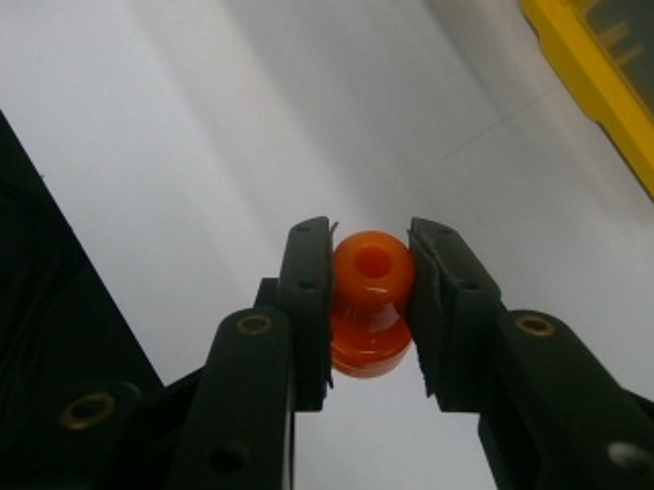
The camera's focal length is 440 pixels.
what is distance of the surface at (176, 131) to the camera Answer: 27 centimetres
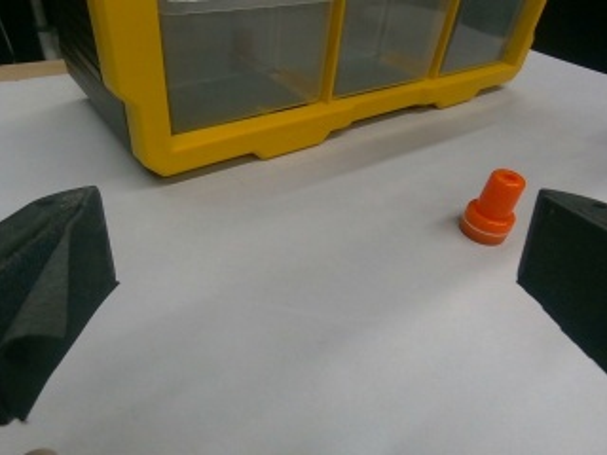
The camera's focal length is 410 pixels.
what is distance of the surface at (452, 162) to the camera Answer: 30 centimetres
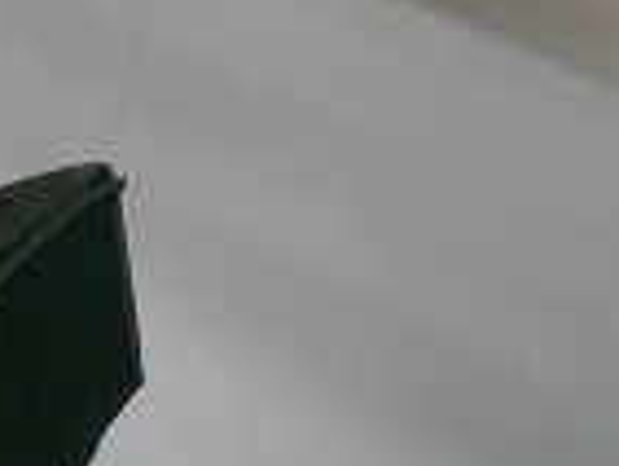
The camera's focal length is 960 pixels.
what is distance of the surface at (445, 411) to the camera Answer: 17 centimetres
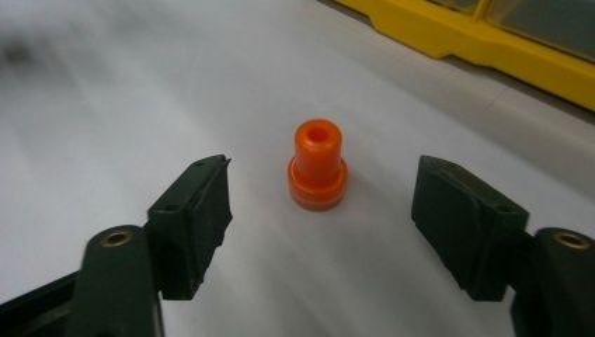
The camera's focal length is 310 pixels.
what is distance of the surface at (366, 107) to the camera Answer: 17 centimetres
